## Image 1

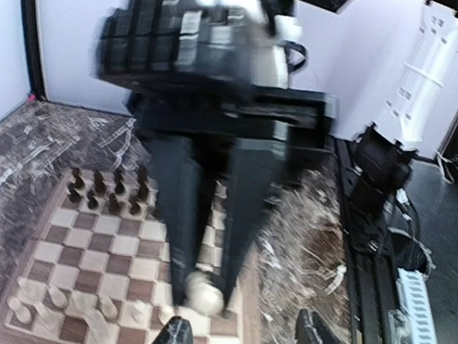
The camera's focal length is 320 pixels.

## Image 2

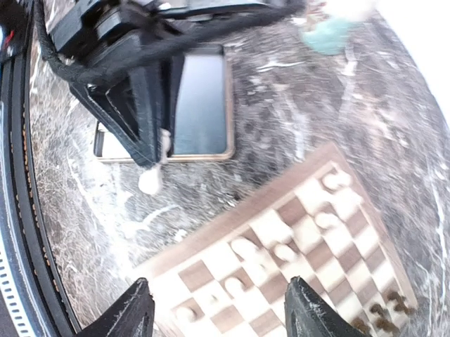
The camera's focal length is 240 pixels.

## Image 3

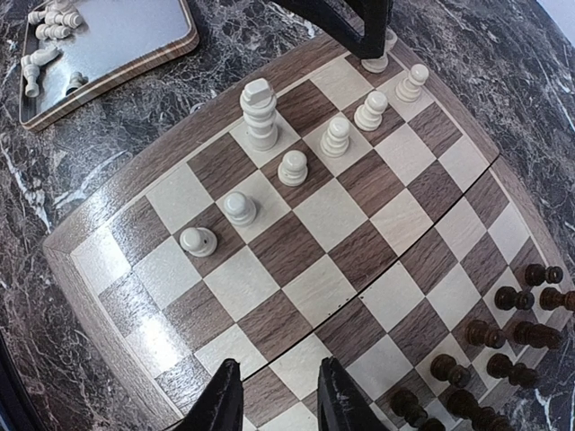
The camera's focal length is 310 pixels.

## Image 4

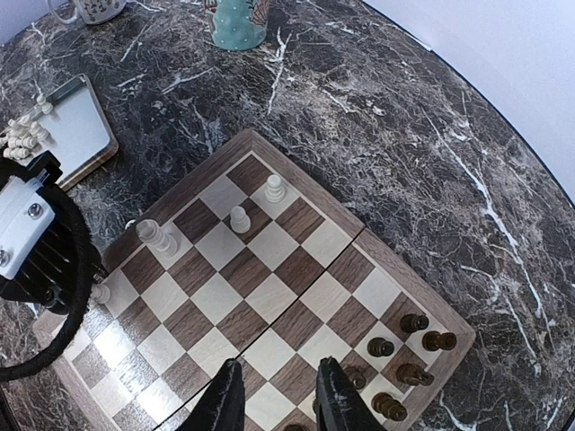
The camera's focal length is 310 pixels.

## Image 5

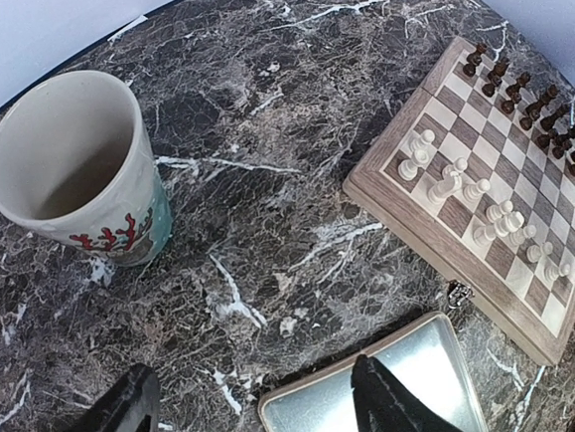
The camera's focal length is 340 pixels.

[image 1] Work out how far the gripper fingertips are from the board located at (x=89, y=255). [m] 0.31 m
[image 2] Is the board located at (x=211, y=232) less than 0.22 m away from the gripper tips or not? Yes
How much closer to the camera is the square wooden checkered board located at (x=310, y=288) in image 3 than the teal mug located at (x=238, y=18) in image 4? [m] 0.15 m
